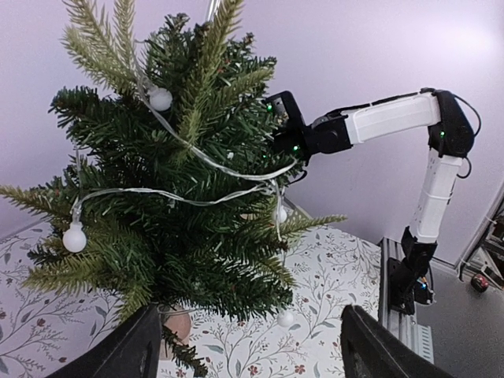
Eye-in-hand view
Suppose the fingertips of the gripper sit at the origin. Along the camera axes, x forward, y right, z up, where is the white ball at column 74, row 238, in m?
(0.045, -0.108, 0.019)

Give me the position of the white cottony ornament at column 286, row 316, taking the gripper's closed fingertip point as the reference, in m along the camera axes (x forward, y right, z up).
(0.317, 0.061, -0.169)

